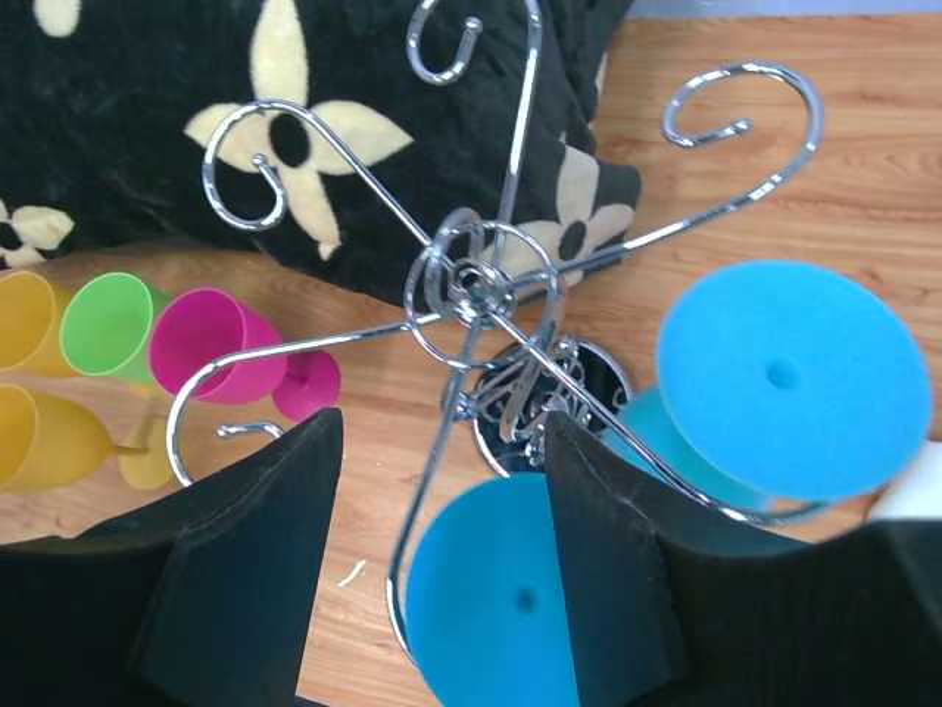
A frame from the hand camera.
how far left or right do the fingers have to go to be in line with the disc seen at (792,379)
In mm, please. 103 millimetres right.
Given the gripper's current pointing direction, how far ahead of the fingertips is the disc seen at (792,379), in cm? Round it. 2 centimetres.
